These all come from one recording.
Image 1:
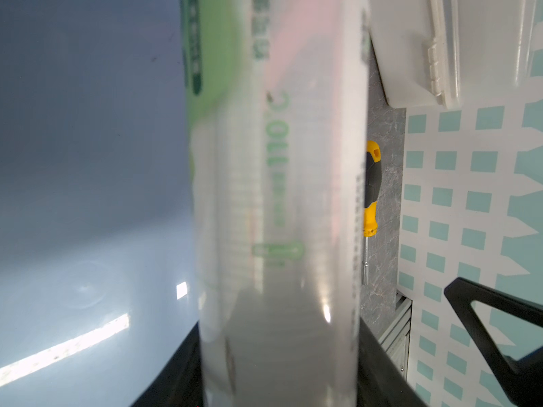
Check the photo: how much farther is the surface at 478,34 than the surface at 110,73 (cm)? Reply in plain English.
Compared with the surface at 110,73, the surface at 478,34 is farther from the lens by 8.4 centimeters.

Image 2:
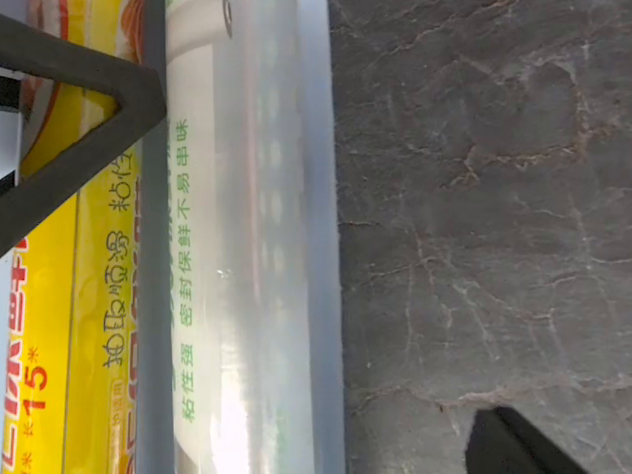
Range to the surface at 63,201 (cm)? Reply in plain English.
The distance from the camera to the surface at 63,201 is 13.1 centimeters.

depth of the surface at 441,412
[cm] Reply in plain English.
The camera depth at the surface at 441,412 is 19.8 centimeters.

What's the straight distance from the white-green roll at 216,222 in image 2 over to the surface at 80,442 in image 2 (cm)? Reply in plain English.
From the white-green roll at 216,222 in image 2 to the surface at 80,442 in image 2 it is 7.2 centimeters.

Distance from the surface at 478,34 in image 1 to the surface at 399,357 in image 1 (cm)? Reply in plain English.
From the surface at 399,357 in image 1 to the surface at 478,34 in image 1 it is 52.4 centimeters.

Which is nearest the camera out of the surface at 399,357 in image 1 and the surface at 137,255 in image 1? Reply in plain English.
Comparing the surface at 399,357 in image 1 and the surface at 137,255 in image 1, the smaller distance from the camera belongs to the surface at 137,255 in image 1.

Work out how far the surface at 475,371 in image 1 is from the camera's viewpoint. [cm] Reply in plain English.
The estimated depth of the surface at 475,371 in image 1 from the camera is 40.9 centimeters.

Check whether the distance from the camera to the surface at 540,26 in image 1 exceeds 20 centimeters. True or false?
true

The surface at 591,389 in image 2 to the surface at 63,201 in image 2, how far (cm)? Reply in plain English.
As the crow flies, the surface at 591,389 in image 2 to the surface at 63,201 in image 2 is 16.2 centimeters.

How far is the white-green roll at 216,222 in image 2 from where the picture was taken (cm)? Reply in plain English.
The distance from the camera to the white-green roll at 216,222 in image 2 is 15.5 centimeters.

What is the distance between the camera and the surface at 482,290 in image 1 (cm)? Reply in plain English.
The surface at 482,290 in image 1 appears at a camera distance of 14.9 centimeters.

